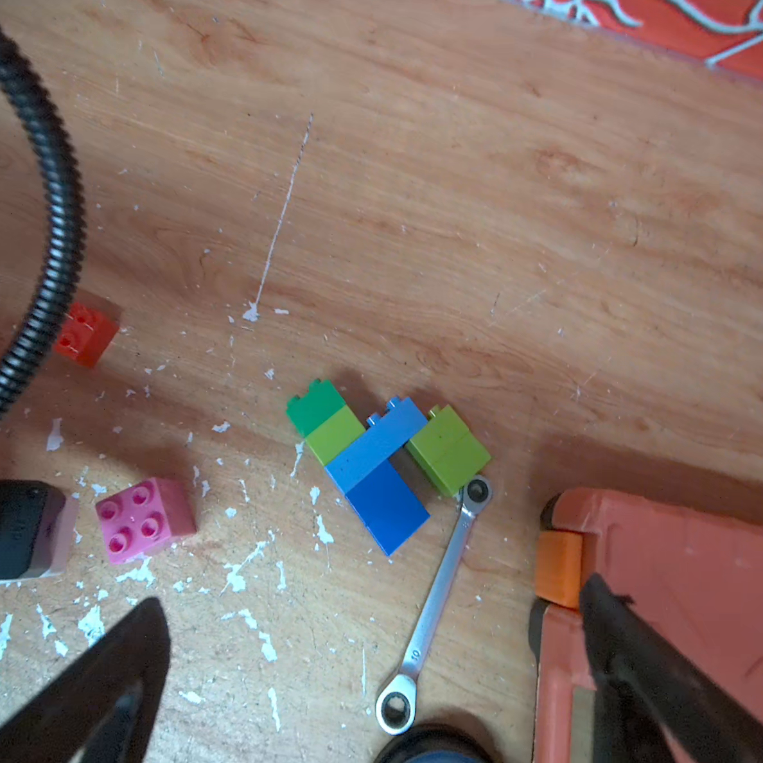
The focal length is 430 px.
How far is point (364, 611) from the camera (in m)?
0.252
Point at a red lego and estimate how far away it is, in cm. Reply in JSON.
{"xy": [88, 329], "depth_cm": 26.9}
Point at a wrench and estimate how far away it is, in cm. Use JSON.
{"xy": [397, 698], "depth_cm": 23.8}
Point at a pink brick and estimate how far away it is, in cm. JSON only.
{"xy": [144, 514], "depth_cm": 22.4}
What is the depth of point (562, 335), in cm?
31.2
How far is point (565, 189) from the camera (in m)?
0.351
